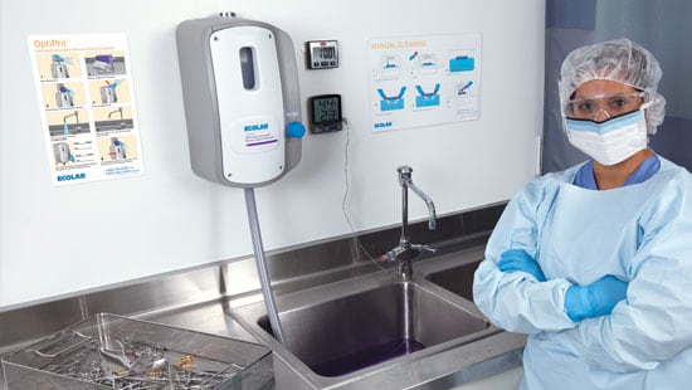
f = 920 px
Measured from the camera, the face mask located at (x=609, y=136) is 1.8 metres away.
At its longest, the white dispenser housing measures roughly 0.4 metres.
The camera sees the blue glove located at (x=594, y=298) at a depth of 1.7 metres.
